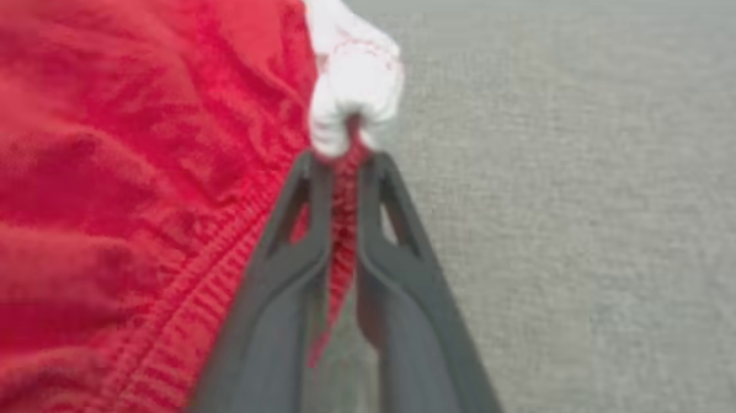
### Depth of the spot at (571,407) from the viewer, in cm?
14.1 centimetres

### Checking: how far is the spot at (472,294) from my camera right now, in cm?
16.0 centimetres

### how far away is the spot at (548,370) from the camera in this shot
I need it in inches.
5.8 inches

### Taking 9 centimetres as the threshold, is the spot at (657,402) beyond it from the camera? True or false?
True

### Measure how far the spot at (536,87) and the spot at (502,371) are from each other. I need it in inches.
4.6 inches

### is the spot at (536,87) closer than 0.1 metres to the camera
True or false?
False

